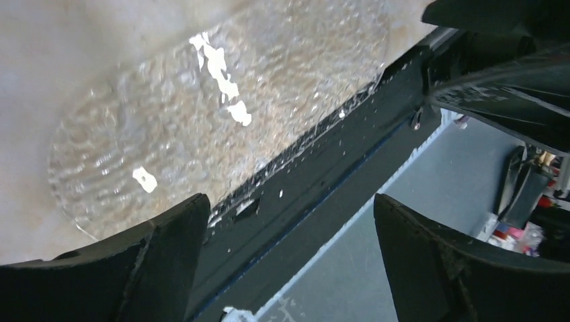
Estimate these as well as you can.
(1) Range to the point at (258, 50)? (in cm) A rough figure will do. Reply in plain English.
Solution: The range from the camera to the point at (258, 50) is 20 centimetres.
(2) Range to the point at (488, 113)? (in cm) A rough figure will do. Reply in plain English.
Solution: The range from the camera to the point at (488, 113) is 16 centimetres.
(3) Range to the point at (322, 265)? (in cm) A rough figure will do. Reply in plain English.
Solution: The range from the camera to the point at (322, 265) is 32 centimetres.
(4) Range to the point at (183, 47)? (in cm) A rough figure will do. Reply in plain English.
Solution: The range from the camera to the point at (183, 47) is 17 centimetres.
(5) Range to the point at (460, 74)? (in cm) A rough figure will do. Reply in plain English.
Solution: The range from the camera to the point at (460, 74) is 37 centimetres.
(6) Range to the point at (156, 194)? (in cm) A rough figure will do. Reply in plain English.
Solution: The range from the camera to the point at (156, 194) is 19 centimetres.
